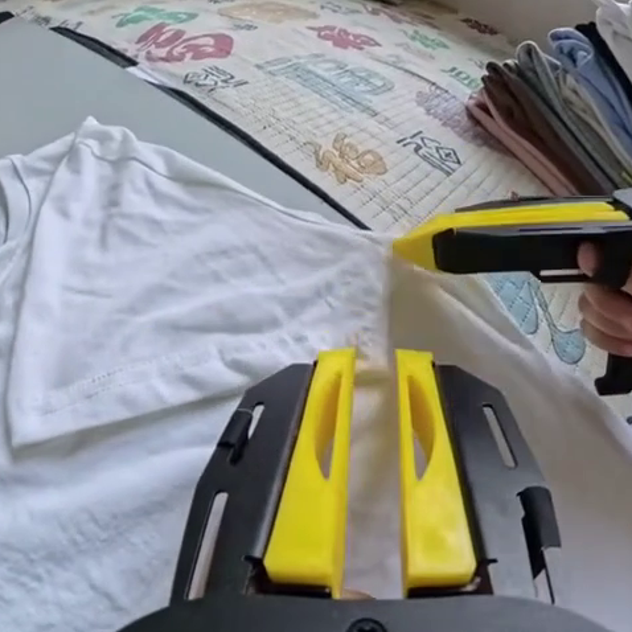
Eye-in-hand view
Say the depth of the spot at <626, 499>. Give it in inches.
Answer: 9.6 inches
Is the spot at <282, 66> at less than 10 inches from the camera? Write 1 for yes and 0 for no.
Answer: 0
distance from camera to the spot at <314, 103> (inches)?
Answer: 20.7 inches
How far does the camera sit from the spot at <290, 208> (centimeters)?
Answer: 35.3 centimeters
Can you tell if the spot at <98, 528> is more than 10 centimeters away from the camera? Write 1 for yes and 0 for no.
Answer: 1
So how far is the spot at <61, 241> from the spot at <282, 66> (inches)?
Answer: 19.9 inches
